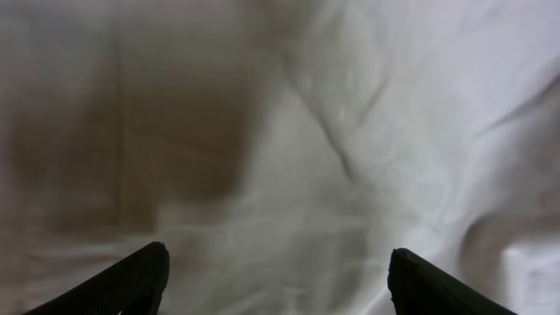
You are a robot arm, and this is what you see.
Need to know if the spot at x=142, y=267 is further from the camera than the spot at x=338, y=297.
No

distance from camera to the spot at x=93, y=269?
11.3 centimeters.

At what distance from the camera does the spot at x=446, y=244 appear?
Maybe 13.7 centimeters.

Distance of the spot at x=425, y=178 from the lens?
12.5 centimeters, roughly.

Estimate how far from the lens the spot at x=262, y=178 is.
11.4 centimeters or so.

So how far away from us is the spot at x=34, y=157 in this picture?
9.8 centimeters or so.

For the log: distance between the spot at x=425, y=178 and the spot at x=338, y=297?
My estimate is 7.0 centimeters.

